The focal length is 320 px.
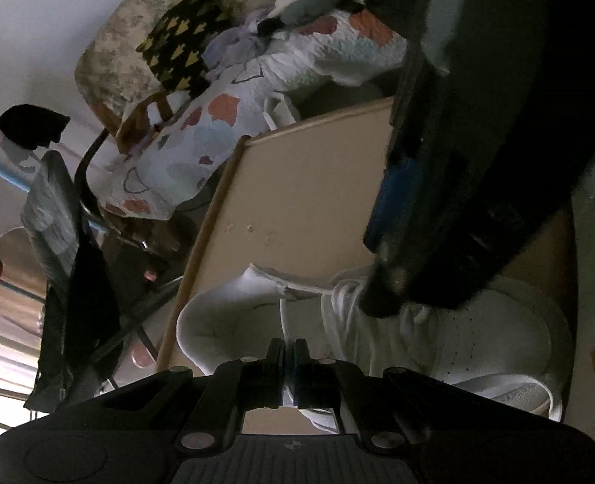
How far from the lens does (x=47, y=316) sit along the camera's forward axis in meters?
0.945

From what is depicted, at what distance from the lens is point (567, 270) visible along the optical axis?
164 mm

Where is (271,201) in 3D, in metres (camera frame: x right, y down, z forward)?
(-0.032, -0.050, 0.393)

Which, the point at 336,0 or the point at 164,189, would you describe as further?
the point at 164,189

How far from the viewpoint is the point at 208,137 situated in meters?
0.881

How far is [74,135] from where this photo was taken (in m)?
1.541

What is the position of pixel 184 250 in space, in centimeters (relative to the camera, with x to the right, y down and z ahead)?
(-48.5, 3.2, 134.4)

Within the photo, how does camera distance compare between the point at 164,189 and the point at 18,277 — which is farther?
the point at 18,277

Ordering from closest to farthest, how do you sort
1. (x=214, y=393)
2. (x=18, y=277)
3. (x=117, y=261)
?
1. (x=214, y=393)
2. (x=117, y=261)
3. (x=18, y=277)

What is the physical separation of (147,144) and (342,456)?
1.220 m

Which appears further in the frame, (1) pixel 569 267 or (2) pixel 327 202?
(2) pixel 327 202

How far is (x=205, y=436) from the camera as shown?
2.22 inches

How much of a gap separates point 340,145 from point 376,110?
64mm

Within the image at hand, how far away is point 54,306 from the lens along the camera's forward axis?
975 mm

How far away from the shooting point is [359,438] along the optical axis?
5.8cm

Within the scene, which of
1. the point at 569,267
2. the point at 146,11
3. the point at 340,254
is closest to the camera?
the point at 569,267

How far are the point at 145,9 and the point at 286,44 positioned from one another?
2.453ft

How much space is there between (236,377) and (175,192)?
1.098m

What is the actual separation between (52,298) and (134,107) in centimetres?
81.2

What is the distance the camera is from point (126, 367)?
1.263 metres

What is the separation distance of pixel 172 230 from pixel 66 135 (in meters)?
1.092

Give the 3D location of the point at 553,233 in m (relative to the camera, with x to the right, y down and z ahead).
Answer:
(0.185, -0.011, 0.181)

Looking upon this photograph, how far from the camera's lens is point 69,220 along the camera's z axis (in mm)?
866
